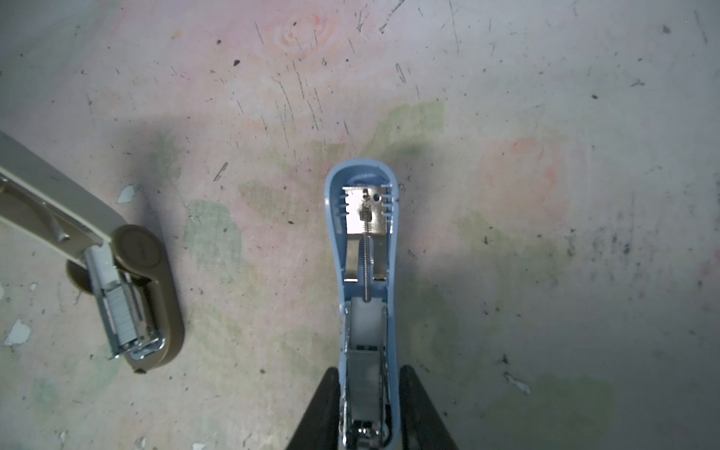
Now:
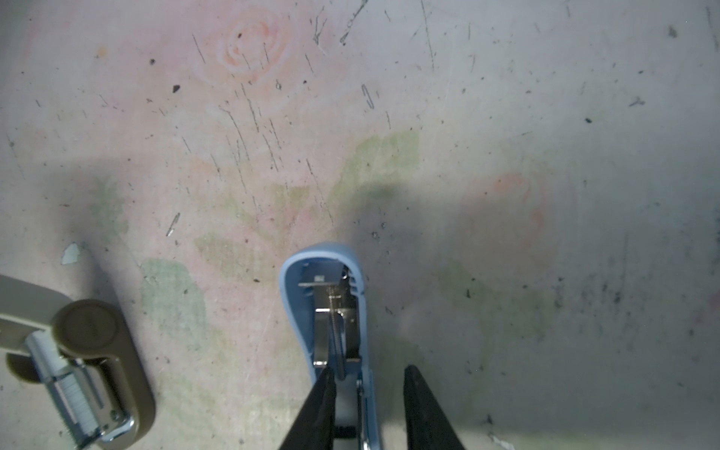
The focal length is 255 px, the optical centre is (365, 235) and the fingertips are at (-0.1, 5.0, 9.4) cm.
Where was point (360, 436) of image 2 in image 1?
[382, 353]
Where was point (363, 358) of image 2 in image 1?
[390, 280]
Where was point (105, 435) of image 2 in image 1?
[138, 350]
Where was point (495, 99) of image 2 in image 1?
[511, 78]
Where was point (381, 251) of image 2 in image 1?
[406, 200]
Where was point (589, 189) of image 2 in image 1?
[597, 153]
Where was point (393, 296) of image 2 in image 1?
[415, 240]
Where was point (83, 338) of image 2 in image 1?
[133, 255]
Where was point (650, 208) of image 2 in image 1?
[653, 171]
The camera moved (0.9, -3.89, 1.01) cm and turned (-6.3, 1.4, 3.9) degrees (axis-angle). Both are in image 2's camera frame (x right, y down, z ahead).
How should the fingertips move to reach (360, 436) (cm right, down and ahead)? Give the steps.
In image 1: (382, 353)
Lens distortion: small
Corrected for the turn = (382, 353) rotated by (6.3, -1.4, -3.9) degrees = (382, 319)
Parallax in y = 319 - 436 = -117 px
Pixels from centre = 319 - 235 = 84 px
Depth = (focal length * move down - pixels from centre * move ahead) / parallax = (255 * (-3.89) - 84 * 1.01) / (-117) = (-991.95 - 84.84) / (-117) = -1076.79 / (-117) = 9.2 cm
Right of the camera ≈ -0.2 cm
Down from the camera ≈ 6.8 cm
From the fingertips = (right, down, depth) - fingertips = (-0.2, 6.8, 9.2) - (-0.1, 5.0, 9.4) = (-0.1, 1.8, -0.2) cm
Between the fingers? maybe
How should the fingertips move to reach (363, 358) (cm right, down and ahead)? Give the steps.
In image 1: (390, 280)
Lens distortion: small
Corrected for the turn = (390, 280) rotated by (6.3, -1.4, -3.9) degrees = (385, 250)
Parallax in y = 250 - 358 = -108 px
Pixels from centre = 250 - 235 = 15 px
Depth = (focal length * move down - pixels from centre * move ahead) / parallax = (255 * (-3.89) - 15 * 1.01) / (-108) = (-991.95 - 15.15) / (-108) = -1007.1 / (-108) = 9.3 cm
Right of the camera ≈ -0.1 cm
Down from the camera ≈ 4.2 cm
From the fingertips = (right, down, depth) - fingertips = (-0.1, 4.2, 9.3) - (-0.1, 5.0, 9.4) = (0.0, -0.8, -0.1) cm
Between the fingers? yes
